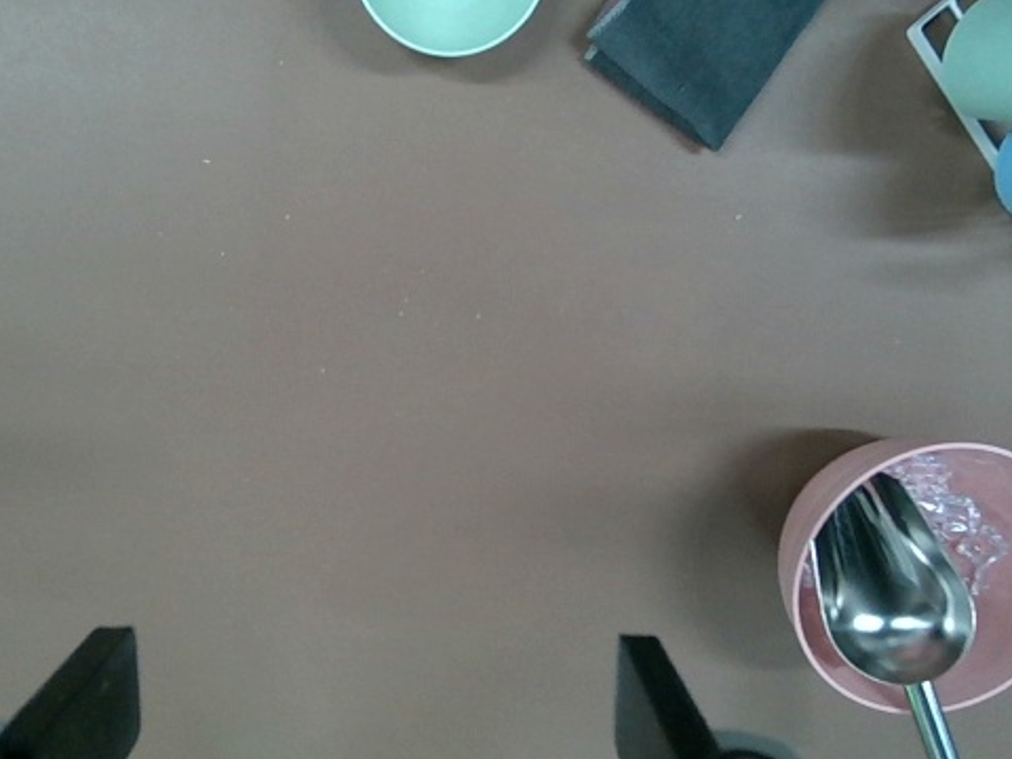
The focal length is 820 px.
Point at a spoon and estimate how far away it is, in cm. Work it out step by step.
Location: (899, 610)
Edge pixels: (862, 672), (972, 602)
Apparent span = √((972 − 862)² + (672 − 602)²) = 130 px
Physical span ≈ 8.9 cm
Distance from the camera = focal length × physical span / apparent span = 820 × 8.9 / 130 = 56.1 cm
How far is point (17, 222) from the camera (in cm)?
56.1
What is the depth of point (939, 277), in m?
0.589
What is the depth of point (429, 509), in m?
0.615
